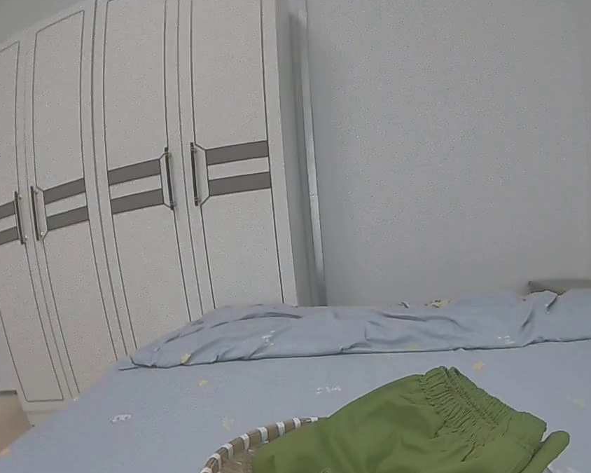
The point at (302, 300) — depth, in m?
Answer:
Approx. 1.568 m
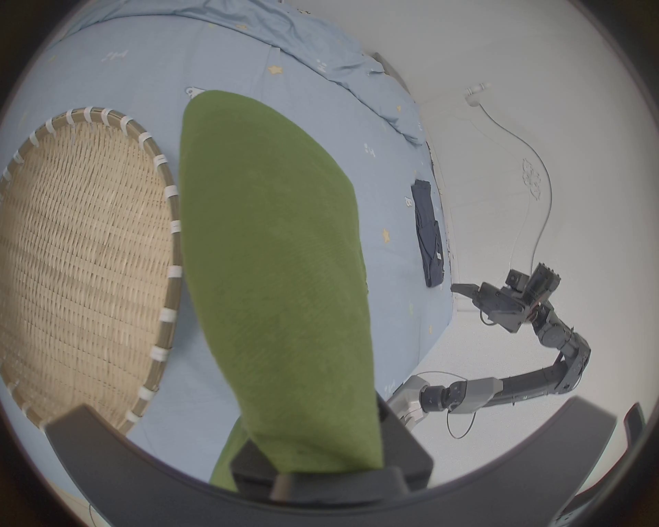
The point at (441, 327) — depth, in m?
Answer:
Approx. 0.728 m
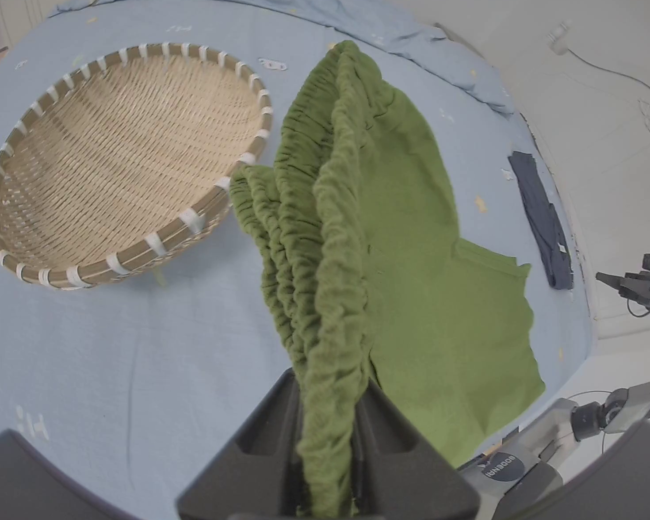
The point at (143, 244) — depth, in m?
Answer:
Approx. 0.113 m
